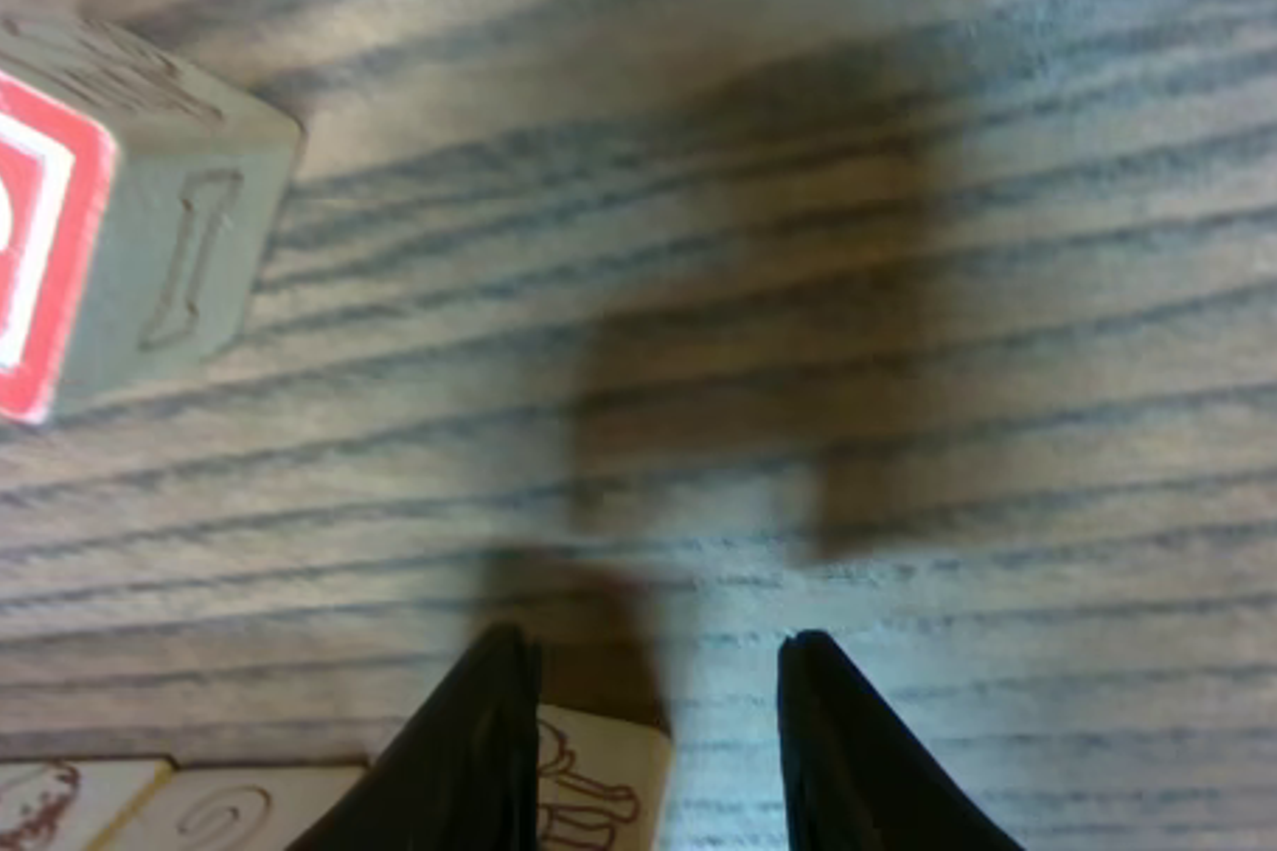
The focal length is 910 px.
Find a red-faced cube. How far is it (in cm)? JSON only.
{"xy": [40, 175], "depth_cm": 7.6}
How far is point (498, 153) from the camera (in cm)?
10.2
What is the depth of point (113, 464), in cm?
11.9
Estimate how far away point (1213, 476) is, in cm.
10.0
